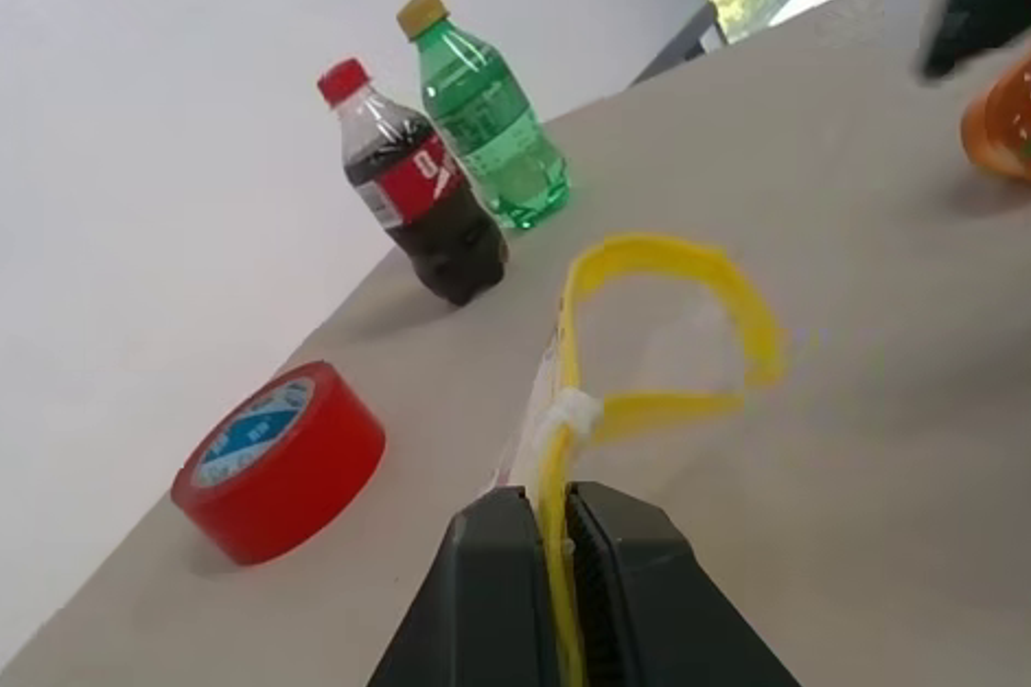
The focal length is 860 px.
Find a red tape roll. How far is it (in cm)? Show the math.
Position in the image: (276, 458)
Opposite edges: (209, 539), (354, 393)
Size in the image = sqrt((354 - 209)^2 + (539 - 393)^2) = 206 px
Real size ≈ 10.8 cm
Distance = focal length * real size / size in the image = 860 * 10.8 / 206 = 45.1 cm
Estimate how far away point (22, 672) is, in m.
0.523
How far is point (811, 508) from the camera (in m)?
0.250
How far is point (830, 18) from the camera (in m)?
0.557
